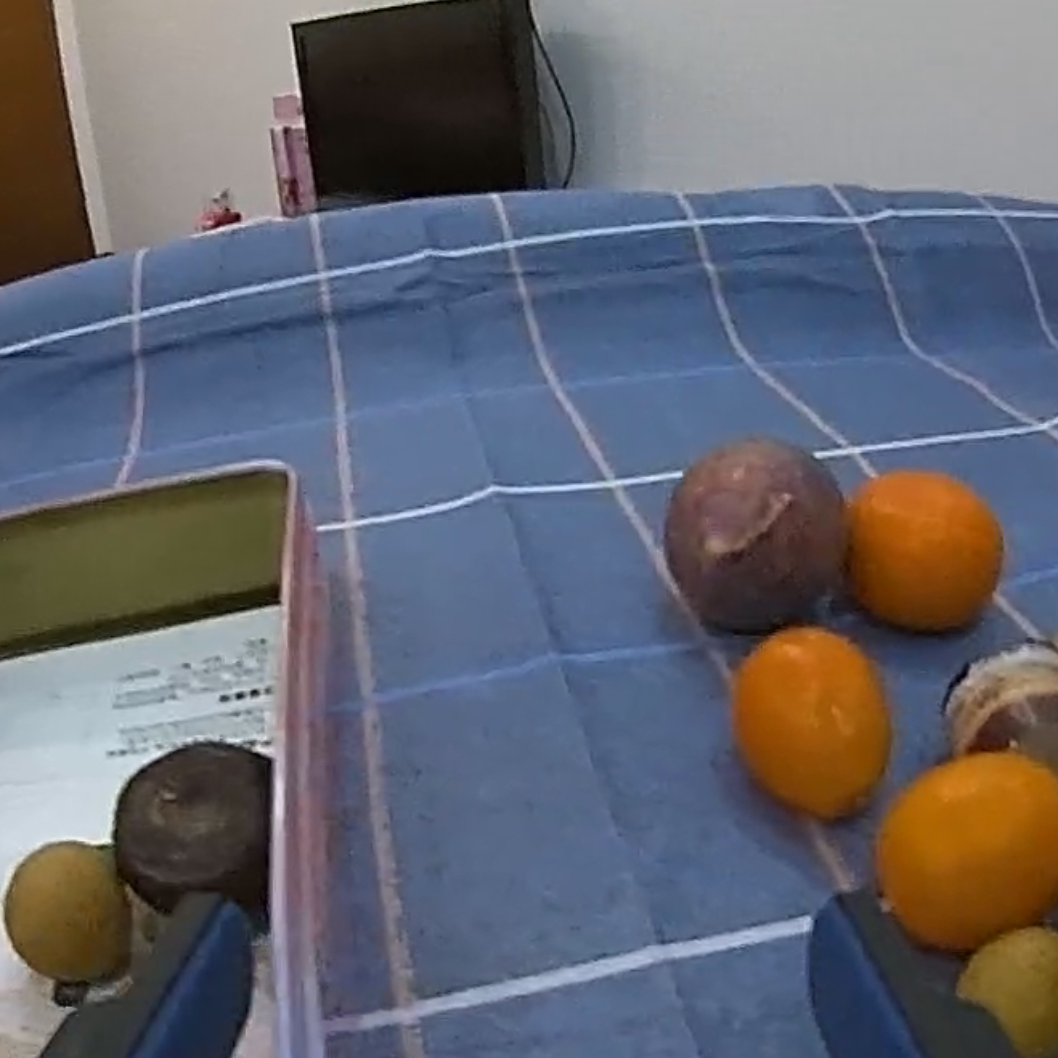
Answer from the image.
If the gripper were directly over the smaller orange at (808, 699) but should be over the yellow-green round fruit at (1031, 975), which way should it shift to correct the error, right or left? right
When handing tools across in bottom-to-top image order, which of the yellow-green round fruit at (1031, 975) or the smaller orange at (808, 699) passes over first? the yellow-green round fruit
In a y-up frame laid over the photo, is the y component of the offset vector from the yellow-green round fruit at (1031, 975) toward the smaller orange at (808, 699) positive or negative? positive
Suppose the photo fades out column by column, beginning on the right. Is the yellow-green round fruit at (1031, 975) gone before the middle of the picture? yes
